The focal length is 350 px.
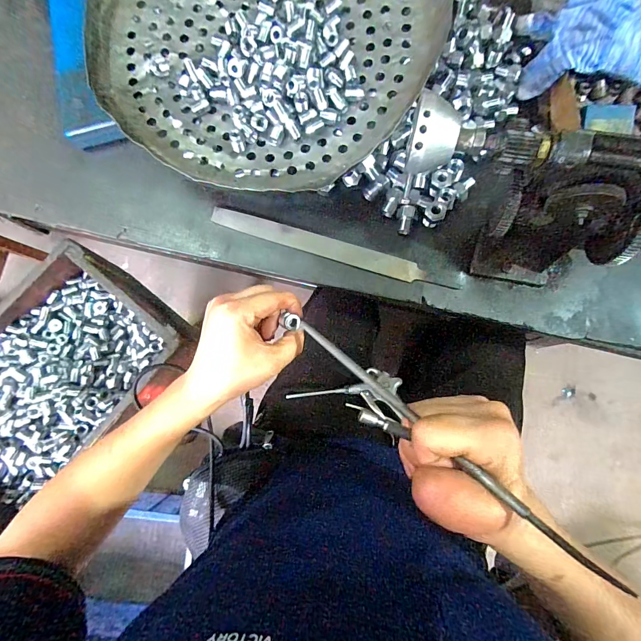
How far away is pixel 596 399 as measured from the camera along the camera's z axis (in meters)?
0.935

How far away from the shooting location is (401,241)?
16.28 inches

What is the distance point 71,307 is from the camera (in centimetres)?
53.6

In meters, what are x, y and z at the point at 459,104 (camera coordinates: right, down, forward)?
(0.157, -0.245, 0.400)

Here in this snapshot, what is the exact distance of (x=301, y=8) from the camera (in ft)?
1.303

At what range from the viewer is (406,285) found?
1.335 ft

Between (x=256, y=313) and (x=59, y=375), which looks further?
(x=59, y=375)

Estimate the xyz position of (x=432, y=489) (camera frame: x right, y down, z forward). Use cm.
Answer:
(6.0, 9.0, 18.8)

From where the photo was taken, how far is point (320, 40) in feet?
1.289

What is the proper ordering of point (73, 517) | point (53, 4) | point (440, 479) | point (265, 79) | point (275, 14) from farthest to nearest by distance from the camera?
point (53, 4) → point (275, 14) → point (265, 79) → point (73, 517) → point (440, 479)

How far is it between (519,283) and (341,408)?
0.914 feet

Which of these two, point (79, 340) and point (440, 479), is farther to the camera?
point (79, 340)

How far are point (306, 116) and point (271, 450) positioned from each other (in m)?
0.409

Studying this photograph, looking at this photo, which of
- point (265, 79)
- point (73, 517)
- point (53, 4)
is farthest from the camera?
point (53, 4)

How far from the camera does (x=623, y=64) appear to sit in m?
0.385

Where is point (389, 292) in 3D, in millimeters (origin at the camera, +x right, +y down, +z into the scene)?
(80, -32, 412)

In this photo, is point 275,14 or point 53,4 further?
point 53,4

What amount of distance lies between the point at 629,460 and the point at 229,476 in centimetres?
102.8

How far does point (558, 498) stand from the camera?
90.4 cm

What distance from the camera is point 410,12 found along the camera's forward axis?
391 mm

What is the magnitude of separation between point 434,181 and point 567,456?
2.938 feet

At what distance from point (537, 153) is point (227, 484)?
463 mm

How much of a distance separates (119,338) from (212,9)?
456 millimetres
